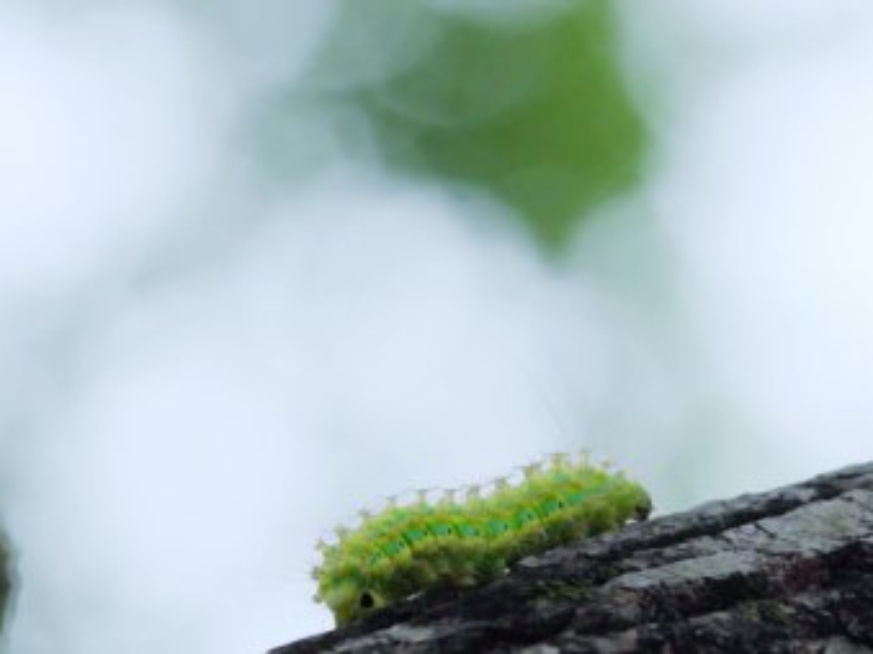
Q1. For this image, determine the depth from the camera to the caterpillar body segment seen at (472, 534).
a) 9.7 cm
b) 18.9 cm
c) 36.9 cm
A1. b

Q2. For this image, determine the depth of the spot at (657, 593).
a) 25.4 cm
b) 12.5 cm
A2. b

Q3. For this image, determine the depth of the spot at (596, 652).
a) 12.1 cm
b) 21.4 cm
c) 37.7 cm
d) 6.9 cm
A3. a

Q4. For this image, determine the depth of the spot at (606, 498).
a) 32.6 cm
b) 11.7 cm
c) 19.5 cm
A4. c

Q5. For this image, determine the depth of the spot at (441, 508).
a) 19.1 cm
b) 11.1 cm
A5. a

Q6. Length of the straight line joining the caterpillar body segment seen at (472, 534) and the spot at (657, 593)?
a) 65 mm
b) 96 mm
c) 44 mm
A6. a

